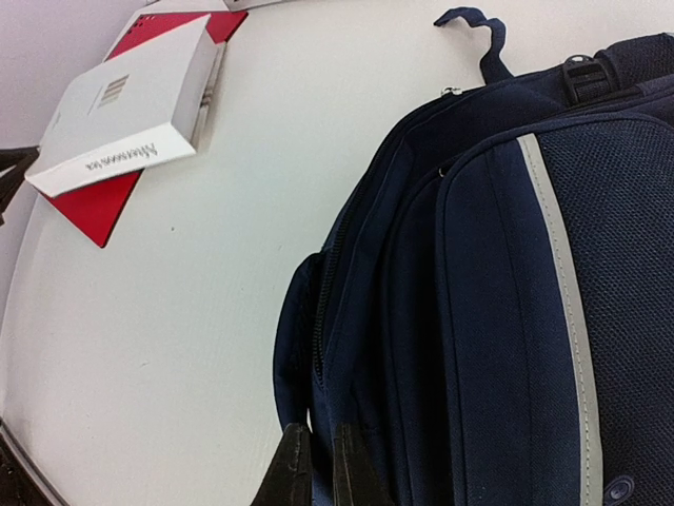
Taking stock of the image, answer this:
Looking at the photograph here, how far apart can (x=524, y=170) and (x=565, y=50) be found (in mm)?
174

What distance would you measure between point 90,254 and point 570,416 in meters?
0.413

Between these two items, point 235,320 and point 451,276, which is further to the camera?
point 235,320

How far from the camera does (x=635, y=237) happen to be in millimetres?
116

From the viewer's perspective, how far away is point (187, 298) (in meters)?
0.267

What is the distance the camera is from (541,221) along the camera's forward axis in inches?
5.32

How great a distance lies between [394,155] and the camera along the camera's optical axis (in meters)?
0.185

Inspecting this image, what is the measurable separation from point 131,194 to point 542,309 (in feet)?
1.177

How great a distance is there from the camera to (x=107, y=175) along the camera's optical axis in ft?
1.064

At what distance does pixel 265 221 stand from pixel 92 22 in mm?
549

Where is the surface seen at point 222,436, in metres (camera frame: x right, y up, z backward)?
(-0.076, -0.130, -0.228)

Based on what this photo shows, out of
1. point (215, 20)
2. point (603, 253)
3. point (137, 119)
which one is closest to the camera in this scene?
point (603, 253)

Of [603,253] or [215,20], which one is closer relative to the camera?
[603,253]

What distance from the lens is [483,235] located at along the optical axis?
0.147 m

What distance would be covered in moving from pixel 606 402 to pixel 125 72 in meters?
0.453

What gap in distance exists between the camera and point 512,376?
126mm

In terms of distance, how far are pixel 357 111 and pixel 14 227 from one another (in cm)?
52.9

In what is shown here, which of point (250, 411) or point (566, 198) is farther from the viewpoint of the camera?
point (250, 411)

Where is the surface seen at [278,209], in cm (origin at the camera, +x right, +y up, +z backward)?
(-3.7, 3.2, -26.0)

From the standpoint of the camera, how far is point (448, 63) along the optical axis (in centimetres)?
24.5

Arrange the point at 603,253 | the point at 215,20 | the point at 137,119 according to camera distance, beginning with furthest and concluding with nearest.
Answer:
1. the point at 215,20
2. the point at 137,119
3. the point at 603,253

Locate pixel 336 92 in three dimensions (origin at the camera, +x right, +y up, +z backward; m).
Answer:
(0.006, 0.129, -0.271)

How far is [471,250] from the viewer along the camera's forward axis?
148mm
